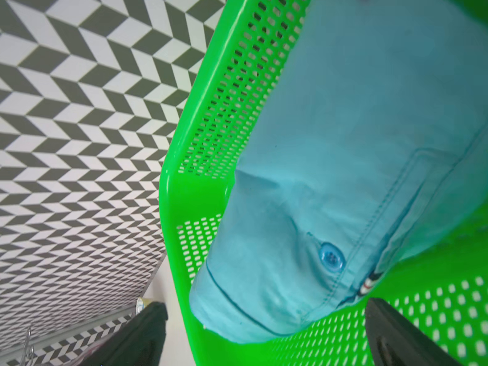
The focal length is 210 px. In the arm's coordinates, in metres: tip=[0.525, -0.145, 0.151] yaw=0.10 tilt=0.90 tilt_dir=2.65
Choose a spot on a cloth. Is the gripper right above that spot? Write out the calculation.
Cloth: pixel (328, 152)
Going straight down, the gripper lands at: (302, 280)
Gap right in the picture ≈ 0.016 m
Gap up in the picture ≈ 0.068 m
Picture right, in the arm's axes = (cos(yaw), sin(yaw)) = (cos(0.10), sin(0.10)) = (0.995, 0.100)
Picture up, in the arm's axes = (-sin(yaw), cos(yaw)) = (-0.100, 0.995)
Move = gap right × picture right + gap up × picture up = 0.016 × (0.995, 0.100) + 0.068 × (-0.100, 0.995) = (0.009, 0.069) m
New position = tip + move = (0.525, -0.145) + (0.009, 0.069) = (0.534, -0.076) m
Distance to move = √(0.009² + 0.069²) = 0.070 m
Lined up (within 0.02 m)? 0.070 ≥ 0.02, so no
